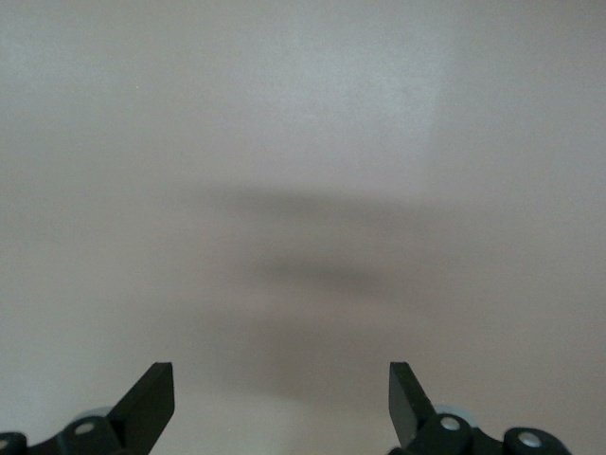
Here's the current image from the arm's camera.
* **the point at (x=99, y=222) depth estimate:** 53 centimetres.
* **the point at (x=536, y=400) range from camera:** 53 centimetres.
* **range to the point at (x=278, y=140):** 48 centimetres.
